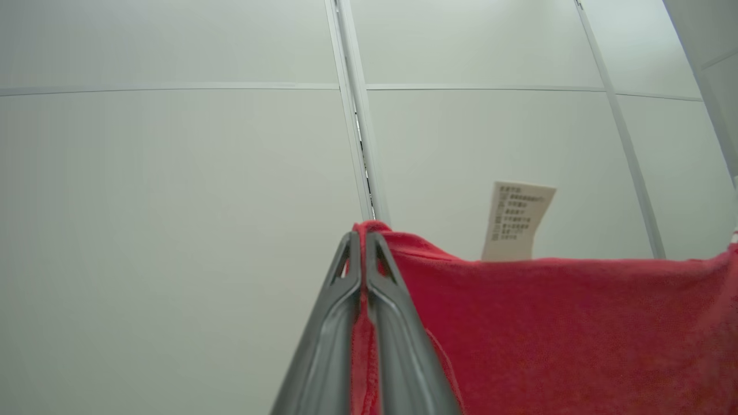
- range to the pale panelled wall at <173, 230>: 0.603 m.
- depth to pixel <614, 44>: 1.128 m.
- nearest to cam (pixel <266, 165>|pixel <204, 301>): Pixel <204, 301>.
- farther of pixel <400, 80> and pixel <64, 141>: Pixel <400, 80>.
